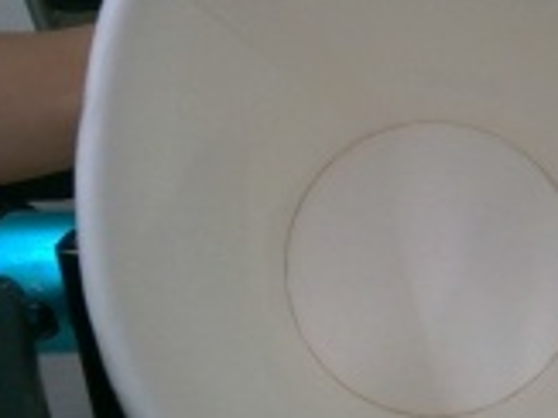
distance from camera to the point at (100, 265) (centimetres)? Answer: 6.9 cm
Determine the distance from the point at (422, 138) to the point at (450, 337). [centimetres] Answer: 3.4 cm
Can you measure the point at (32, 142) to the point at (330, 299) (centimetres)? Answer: 33.6 cm
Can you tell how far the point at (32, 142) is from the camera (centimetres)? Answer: 42.1 cm
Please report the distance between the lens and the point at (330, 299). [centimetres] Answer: 11.7 cm
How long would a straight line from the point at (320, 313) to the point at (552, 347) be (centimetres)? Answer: 3.7 cm
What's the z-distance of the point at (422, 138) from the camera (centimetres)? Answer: 12.5 cm
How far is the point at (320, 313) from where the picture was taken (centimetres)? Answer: 11.6 cm
